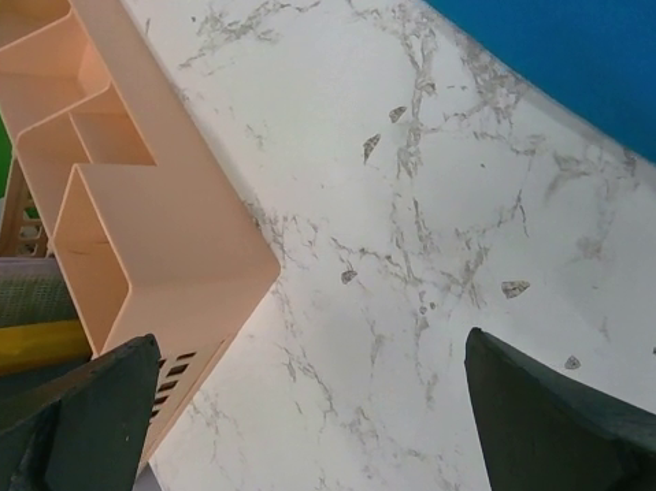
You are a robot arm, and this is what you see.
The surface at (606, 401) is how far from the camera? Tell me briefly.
Somewhere near 93 mm.
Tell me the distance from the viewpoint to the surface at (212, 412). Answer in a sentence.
It's about 363 mm away.
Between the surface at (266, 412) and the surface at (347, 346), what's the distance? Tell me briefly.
Approximately 86 mm.
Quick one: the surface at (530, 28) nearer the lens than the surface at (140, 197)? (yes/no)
Yes.
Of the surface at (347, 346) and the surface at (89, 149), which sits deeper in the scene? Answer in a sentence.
That would be the surface at (89, 149).
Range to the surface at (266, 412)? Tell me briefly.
320 mm from the camera.
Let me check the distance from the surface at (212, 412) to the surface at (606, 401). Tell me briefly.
Somewhere around 312 mm.
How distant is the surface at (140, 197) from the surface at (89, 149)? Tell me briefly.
Roughly 74 mm.
